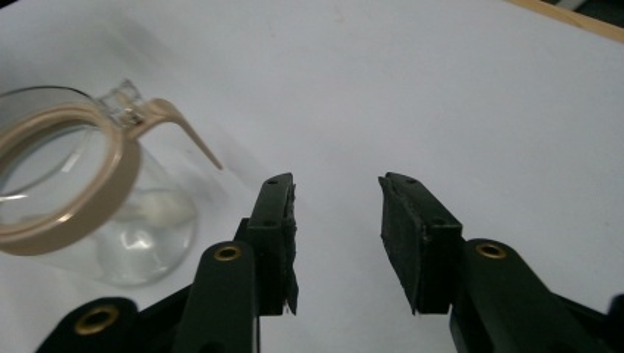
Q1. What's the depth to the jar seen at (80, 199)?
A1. Approximately 0.136 m.

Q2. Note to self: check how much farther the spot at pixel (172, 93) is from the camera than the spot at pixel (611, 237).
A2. Approximately 0.100 m.

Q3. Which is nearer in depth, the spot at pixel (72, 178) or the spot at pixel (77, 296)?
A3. The spot at pixel (72, 178).

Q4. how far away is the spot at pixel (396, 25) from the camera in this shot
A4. Approximately 0.320 m.

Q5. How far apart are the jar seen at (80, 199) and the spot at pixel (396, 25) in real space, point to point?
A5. Approximately 0.306 m.

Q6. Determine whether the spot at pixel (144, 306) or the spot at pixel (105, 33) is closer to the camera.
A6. The spot at pixel (144, 306).

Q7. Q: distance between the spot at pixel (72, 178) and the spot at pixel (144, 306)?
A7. Approximately 0.097 m.

